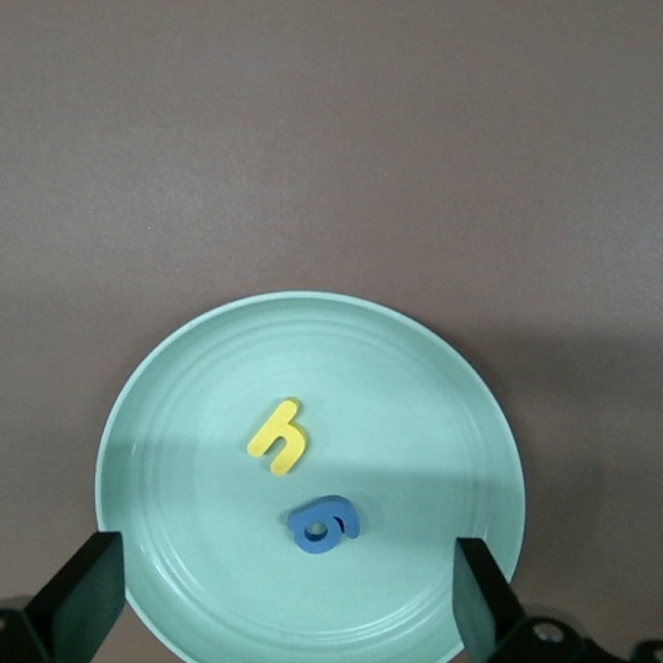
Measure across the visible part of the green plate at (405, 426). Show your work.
True span ≈ 19.8 cm
Opposite edges: (97, 492), (523, 492)
Span in pixels = 523 - 97 = 426 px
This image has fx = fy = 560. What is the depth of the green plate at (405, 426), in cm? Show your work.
Depth = focal length × true span / span in pixels = 560 × 19.8 / 426 = 26.0 cm
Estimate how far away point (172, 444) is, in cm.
28.1
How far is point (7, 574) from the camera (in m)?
0.304
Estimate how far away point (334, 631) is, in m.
0.286
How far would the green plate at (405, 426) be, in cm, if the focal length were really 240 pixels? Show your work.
Depth = focal length × true span / span in pixels = 240 × 19.8 / 426 = 11.2 cm
